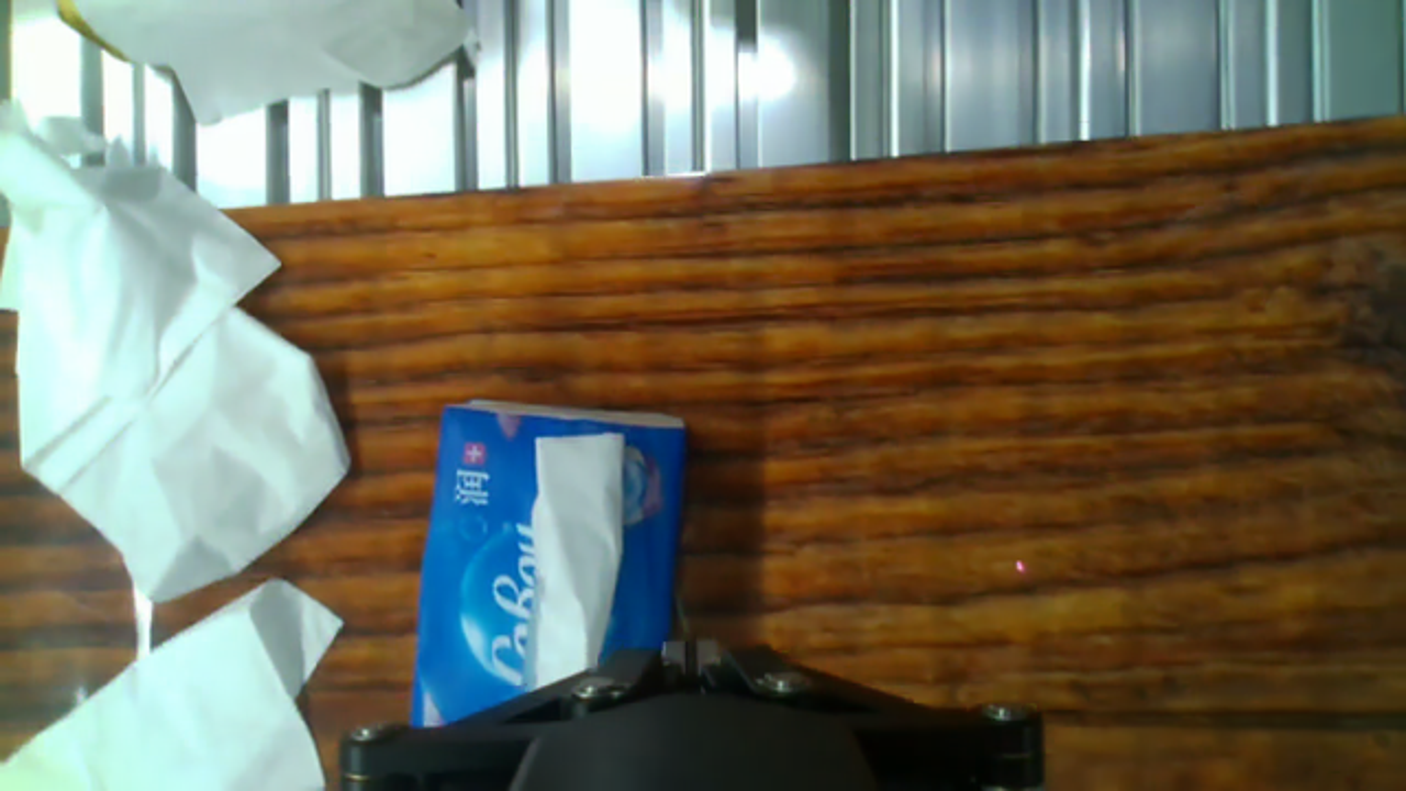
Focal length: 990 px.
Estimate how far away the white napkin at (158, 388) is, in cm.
38.9
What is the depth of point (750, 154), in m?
0.419
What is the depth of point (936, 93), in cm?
41.8
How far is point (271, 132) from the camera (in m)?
0.421
